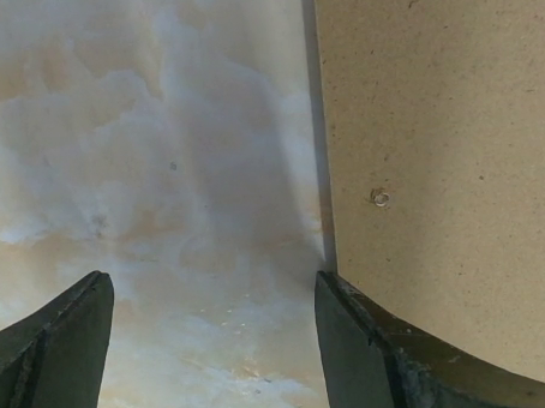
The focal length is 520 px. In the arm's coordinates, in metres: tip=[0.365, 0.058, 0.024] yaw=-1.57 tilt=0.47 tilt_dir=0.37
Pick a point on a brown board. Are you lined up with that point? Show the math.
Brown board: at (516, 39)
Going straight down, the gripper lands at: (217, 268)
Gap right in the image ≈ 0.068 m
Gap up in the image ≈ 0.068 m
Image right, in the arm's axes = (cos(yaw), sin(yaw)) = (cos(-1.57), sin(-1.57)) = (0.001, -1.000)
Image up, in the arm's axes = (-sin(yaw), cos(yaw)) = (1.000, 0.001)
Move = gap right × image right + gap up × image up = 0.068 × (0.001, -1.000) + 0.068 × (1.000, 0.001) = (0.068, -0.068) m
New position = tip + move = (0.365, 0.058) + (0.068, -0.068) = (0.433, -0.010) m
Length of the move = √(0.068² + (-0.068)²) = 0.096 m
Lined up (within 0.02 m)? 0.096 ≥ 0.02, so no
